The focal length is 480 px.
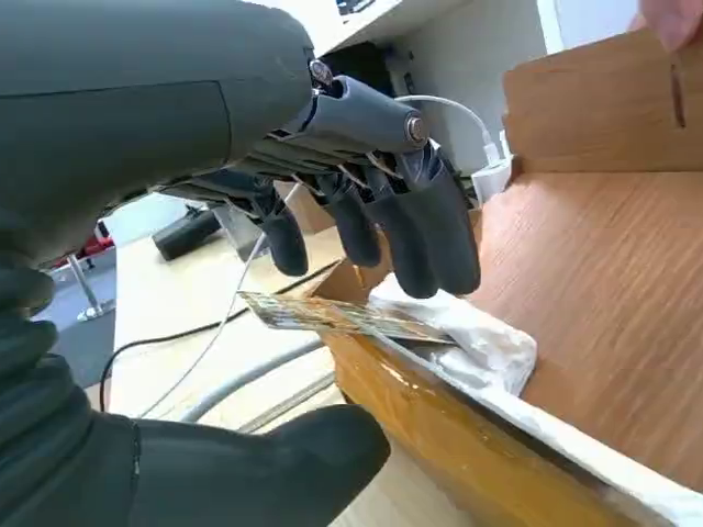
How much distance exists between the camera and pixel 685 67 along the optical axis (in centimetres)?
21.3

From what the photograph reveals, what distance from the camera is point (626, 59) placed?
236mm

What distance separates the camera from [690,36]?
0.661 ft

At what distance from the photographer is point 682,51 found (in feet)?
0.691
